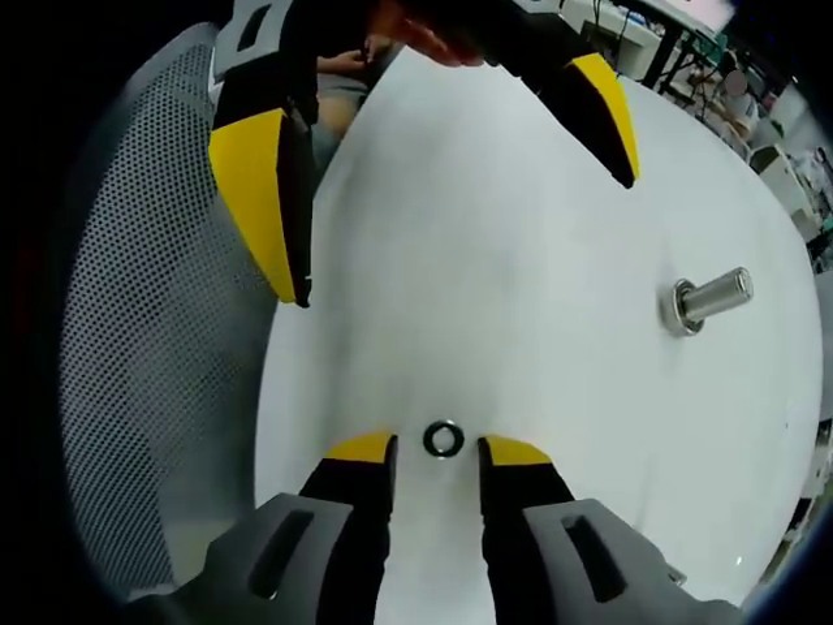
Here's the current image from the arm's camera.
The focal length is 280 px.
How wide does the hand have to open to take the washer in centimetres?
=> That'd be about 1.9 cm.
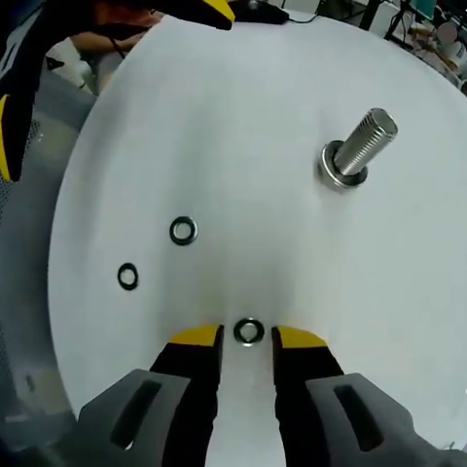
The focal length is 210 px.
How wide does the hand have to open to take the small dark steel washer in centimetres?
=> That'd be about 1.9 cm.
